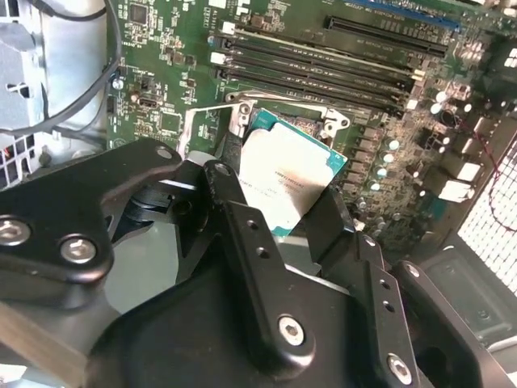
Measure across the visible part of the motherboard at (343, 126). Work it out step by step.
Actual size ≈ 31.5 cm
Edge pixels: (109, 126), (496, 126)
Size in pixels = 496 - 109 = 387 px
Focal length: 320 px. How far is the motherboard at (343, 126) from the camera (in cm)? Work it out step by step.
Depth = focal length · actual size / size in pixels = 320 · 31.5 / 387 = 26.0 cm
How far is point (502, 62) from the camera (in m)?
0.235
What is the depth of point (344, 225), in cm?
12.6
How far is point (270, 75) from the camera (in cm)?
24.6
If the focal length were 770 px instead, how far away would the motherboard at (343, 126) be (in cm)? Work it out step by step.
Depth = focal length · actual size / size in pixels = 770 · 31.5 / 387 = 62.7 cm
